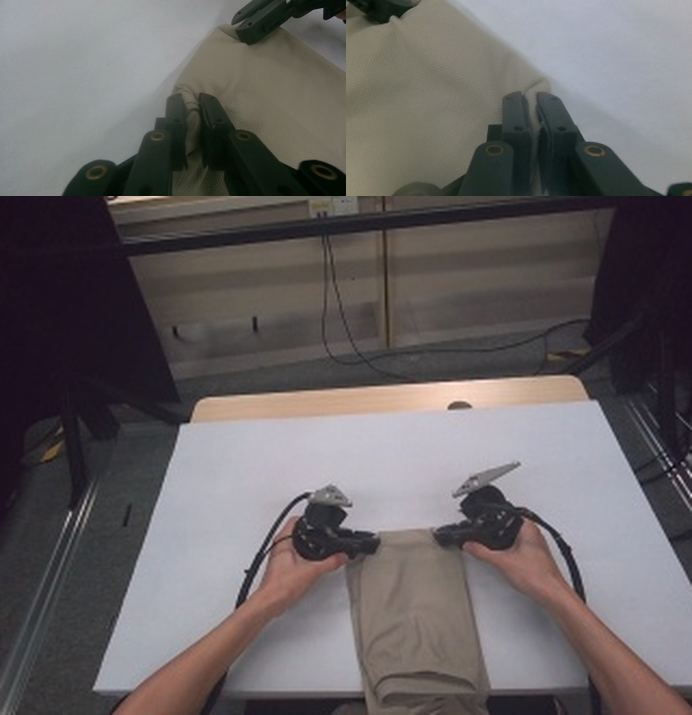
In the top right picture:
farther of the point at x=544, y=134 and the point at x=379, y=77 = The point at x=379, y=77.
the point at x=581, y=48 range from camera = 125 mm.
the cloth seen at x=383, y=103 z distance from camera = 108 mm.
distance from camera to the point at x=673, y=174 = 98 mm.
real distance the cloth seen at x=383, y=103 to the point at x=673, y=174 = 127 mm.
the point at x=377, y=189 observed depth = 94 mm.
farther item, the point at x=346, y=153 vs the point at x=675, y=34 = The point at x=675, y=34.
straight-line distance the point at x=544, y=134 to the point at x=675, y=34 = 90 mm.
